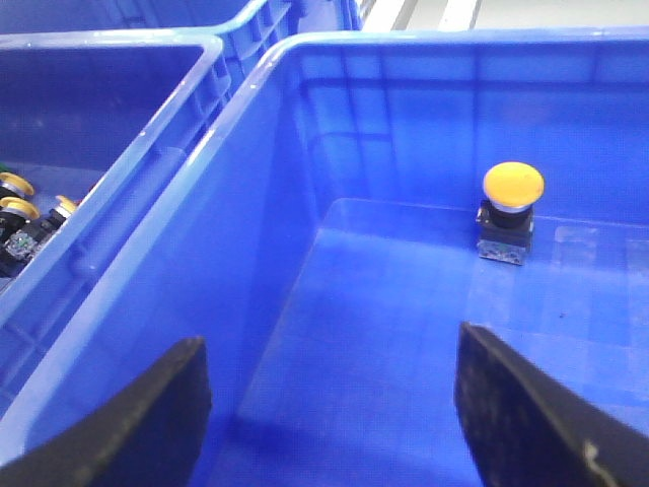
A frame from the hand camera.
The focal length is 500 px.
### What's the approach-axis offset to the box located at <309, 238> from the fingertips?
Roughly 0.312 meters

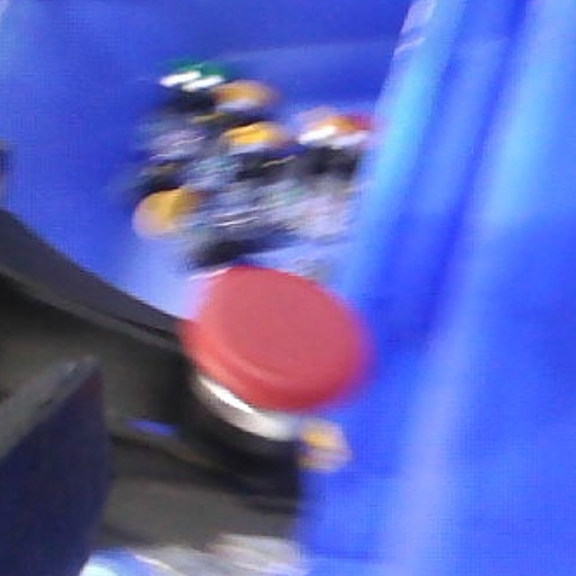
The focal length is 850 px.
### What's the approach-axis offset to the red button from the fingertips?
Roughly 0.052 meters

